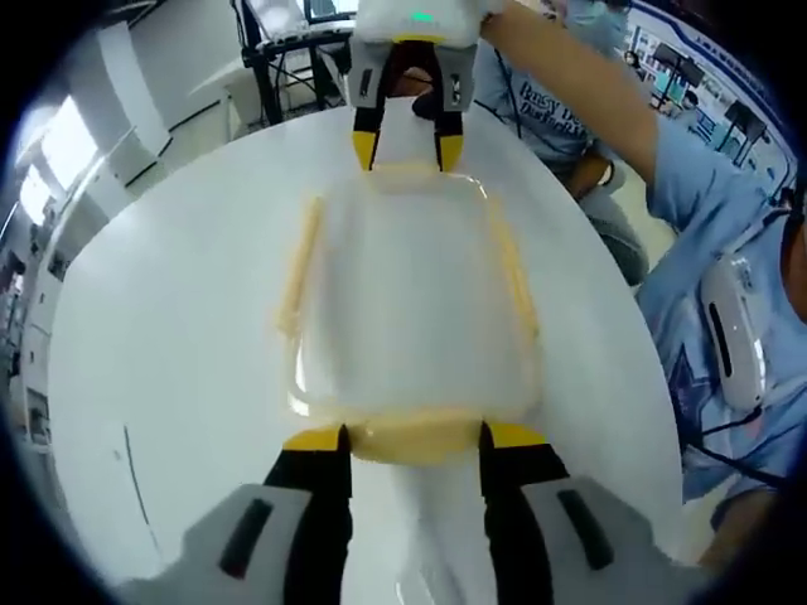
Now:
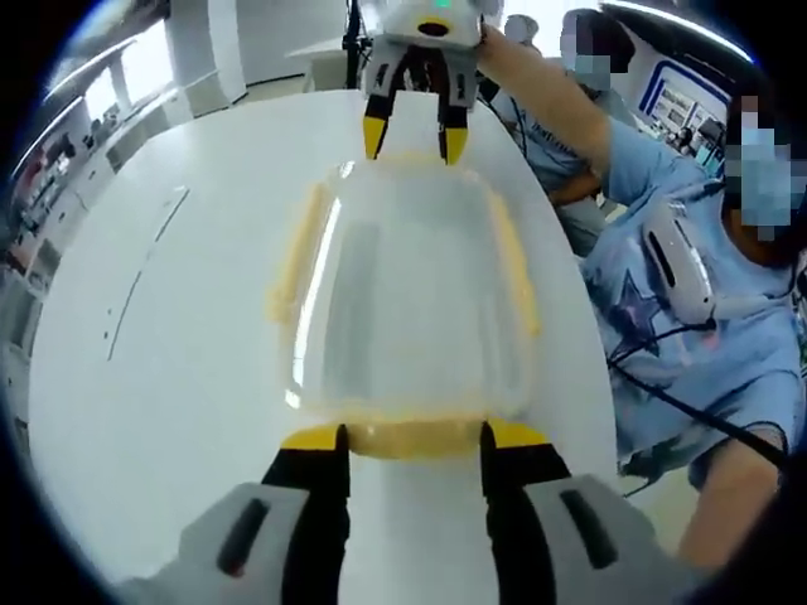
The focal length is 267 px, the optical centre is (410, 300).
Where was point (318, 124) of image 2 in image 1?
[233, 245]
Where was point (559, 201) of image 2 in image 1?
hidden
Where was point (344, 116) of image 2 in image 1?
[270, 209]
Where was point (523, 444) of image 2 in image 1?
on the gripper
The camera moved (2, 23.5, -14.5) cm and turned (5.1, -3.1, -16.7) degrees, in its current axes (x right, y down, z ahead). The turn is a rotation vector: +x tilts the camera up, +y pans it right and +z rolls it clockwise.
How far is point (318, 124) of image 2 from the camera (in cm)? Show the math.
In image 1: (233, 245)
Lens distortion: too large to triangulate
Depth ~ 38.0 cm
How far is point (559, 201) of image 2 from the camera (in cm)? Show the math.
In image 1: hidden, so can't triangulate
Depth ~ 69.5 cm
